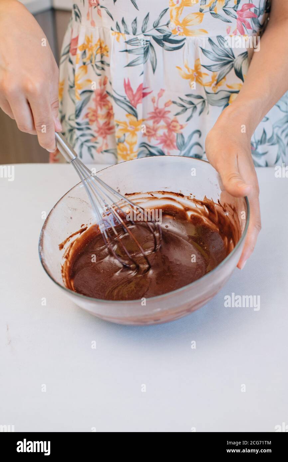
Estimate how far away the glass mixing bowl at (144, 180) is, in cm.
66.6
